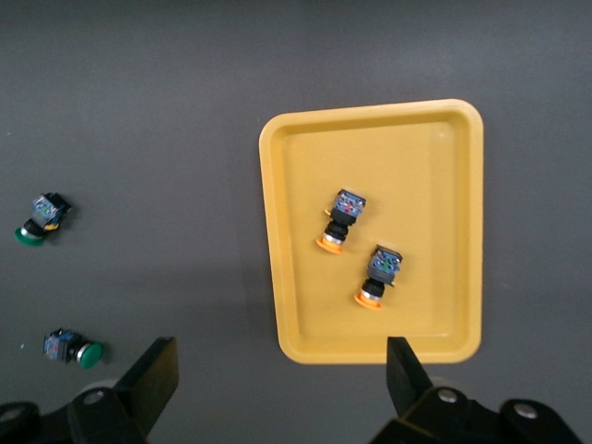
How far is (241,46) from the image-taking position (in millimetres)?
455

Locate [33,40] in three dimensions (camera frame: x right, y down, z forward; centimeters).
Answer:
(-36.5, -25.2, 48.9)

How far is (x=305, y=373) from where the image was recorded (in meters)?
0.531

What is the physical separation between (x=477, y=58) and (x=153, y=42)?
1.347 ft

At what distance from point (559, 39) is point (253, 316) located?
0.518 meters

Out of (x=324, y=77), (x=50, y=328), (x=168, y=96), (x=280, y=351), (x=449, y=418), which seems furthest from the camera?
(x=50, y=328)

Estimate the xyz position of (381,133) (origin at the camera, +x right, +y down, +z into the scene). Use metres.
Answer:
(0.104, -0.113, 0.450)

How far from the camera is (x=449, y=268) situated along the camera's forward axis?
18.57 inches

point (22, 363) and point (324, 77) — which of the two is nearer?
point (324, 77)

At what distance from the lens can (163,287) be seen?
53.5cm

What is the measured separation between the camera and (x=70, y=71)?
491 mm

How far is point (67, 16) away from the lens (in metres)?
0.477

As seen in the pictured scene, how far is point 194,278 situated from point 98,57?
33.2cm

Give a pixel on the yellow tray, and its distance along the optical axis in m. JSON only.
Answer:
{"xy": [435, 149], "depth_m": 0.445}

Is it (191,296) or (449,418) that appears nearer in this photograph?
(449,418)

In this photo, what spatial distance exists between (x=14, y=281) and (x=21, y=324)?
0.241 feet

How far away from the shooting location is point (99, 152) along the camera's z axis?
508 mm

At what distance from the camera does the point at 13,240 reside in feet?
1.819
